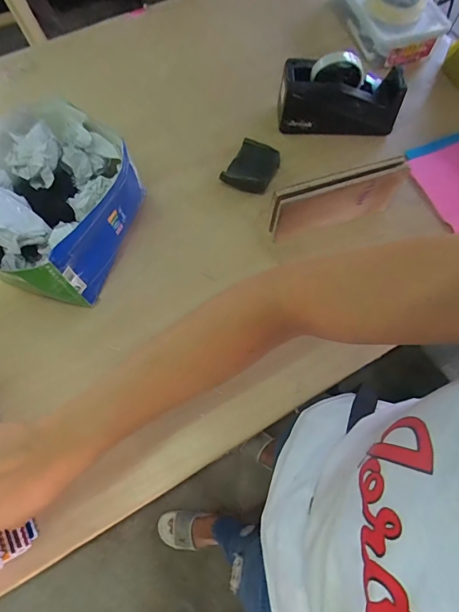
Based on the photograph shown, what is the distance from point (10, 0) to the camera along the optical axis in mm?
1553

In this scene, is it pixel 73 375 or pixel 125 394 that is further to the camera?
pixel 73 375

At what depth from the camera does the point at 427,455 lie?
0.682ft

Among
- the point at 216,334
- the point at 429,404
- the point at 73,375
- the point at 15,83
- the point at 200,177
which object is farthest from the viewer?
the point at 15,83

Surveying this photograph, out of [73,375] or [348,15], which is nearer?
[73,375]

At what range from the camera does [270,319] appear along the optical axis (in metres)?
0.291

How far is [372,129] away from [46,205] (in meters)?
0.592

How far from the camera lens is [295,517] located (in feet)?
1.253

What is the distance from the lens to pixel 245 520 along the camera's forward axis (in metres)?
1.306

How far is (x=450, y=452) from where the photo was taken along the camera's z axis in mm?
197

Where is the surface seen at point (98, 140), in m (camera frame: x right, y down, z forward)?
(-0.184, -0.232, 0.540)

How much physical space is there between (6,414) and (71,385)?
89 millimetres

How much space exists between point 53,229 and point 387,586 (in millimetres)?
518

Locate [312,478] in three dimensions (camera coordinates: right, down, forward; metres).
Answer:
(0.083, 0.173, 0.387)

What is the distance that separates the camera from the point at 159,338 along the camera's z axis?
0.305m

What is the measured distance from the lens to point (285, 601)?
36.7cm

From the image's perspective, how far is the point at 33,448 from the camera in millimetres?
282

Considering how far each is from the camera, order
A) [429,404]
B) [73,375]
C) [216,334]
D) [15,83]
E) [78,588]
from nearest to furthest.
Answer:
[429,404], [216,334], [73,375], [15,83], [78,588]

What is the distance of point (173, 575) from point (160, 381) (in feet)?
4.134

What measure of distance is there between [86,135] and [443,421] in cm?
54.2

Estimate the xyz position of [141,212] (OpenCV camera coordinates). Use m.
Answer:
(-0.145, -0.154, 0.634)

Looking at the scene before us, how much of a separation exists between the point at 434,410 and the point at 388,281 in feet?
0.268

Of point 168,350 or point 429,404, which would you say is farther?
point 168,350
